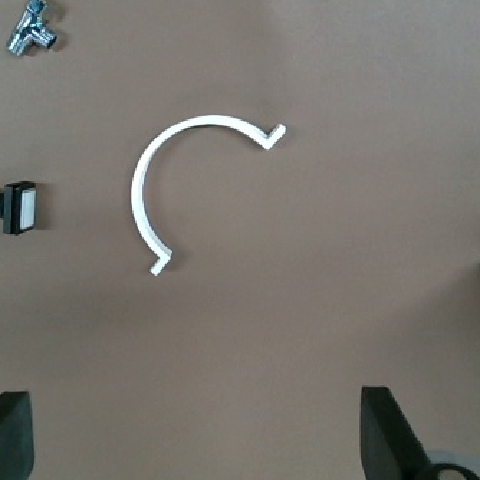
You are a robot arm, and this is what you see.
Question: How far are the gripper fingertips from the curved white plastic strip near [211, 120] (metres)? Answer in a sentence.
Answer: Measured at the fingertips, my distance to the curved white plastic strip near [211, 120] is 0.415 m.

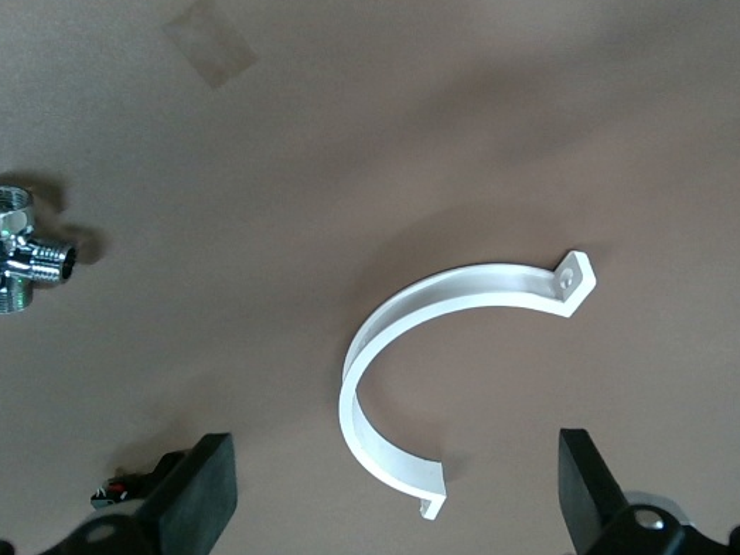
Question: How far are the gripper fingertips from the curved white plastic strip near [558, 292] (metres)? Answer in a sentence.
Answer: Measured at the fingertips, my distance to the curved white plastic strip near [558, 292] is 0.135 m.

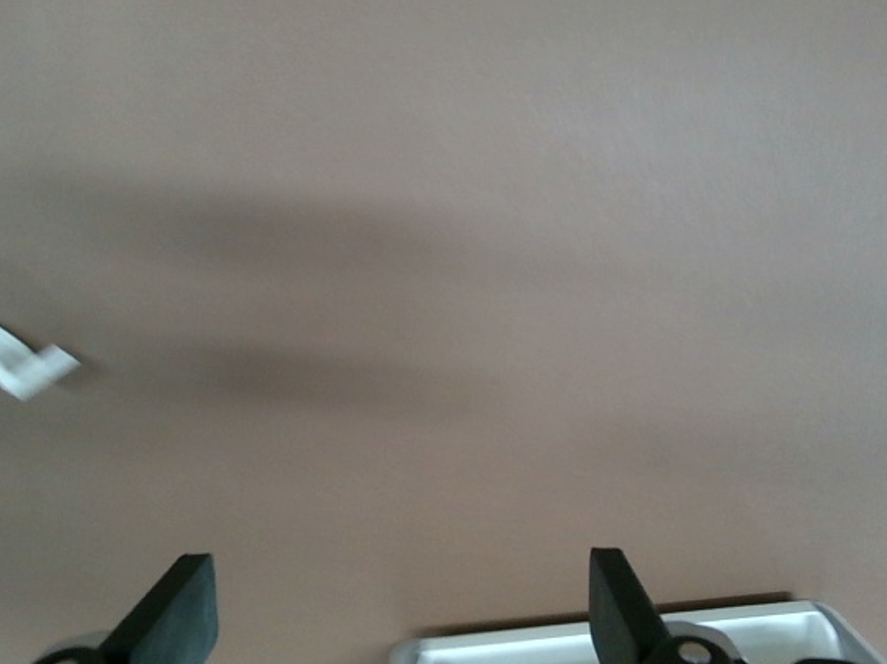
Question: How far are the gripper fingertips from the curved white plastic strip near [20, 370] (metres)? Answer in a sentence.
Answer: Measured at the fingertips, my distance to the curved white plastic strip near [20, 370] is 0.282 m.

